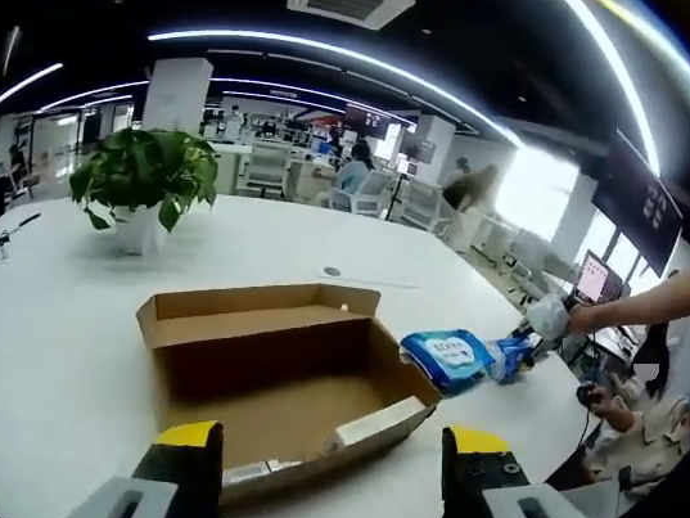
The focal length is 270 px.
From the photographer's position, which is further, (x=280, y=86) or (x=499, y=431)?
(x=280, y=86)

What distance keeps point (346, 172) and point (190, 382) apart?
2.711 meters

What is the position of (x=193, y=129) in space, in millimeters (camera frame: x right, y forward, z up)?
(-2953, 4396, 2755)

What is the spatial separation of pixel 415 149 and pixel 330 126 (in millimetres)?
3468

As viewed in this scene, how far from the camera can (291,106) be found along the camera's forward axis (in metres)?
5.812

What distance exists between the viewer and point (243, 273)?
1.797ft

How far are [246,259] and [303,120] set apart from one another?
6488mm

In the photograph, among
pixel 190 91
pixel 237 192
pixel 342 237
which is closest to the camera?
pixel 342 237

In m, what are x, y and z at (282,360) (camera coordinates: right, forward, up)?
(-0.079, 0.317, -0.126)

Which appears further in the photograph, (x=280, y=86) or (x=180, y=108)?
(x=280, y=86)

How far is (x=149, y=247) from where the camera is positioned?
0.510 metres

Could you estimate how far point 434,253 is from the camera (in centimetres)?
105.7

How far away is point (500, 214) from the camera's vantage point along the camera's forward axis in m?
4.575

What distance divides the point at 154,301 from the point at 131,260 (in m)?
0.261

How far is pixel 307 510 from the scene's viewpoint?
0.592 feet

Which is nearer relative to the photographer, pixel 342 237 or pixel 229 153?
pixel 342 237

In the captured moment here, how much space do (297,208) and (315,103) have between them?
600.4 centimetres

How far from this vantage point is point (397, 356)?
33.1 cm

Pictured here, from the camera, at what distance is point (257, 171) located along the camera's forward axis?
2991 mm

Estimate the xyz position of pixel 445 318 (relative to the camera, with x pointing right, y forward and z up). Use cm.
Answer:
(24.5, 61.4, -13.7)

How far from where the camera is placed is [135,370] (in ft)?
0.849

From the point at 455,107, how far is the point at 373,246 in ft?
16.363

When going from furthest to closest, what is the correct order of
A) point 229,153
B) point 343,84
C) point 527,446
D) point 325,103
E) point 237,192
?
point 325,103, point 343,84, point 237,192, point 229,153, point 527,446
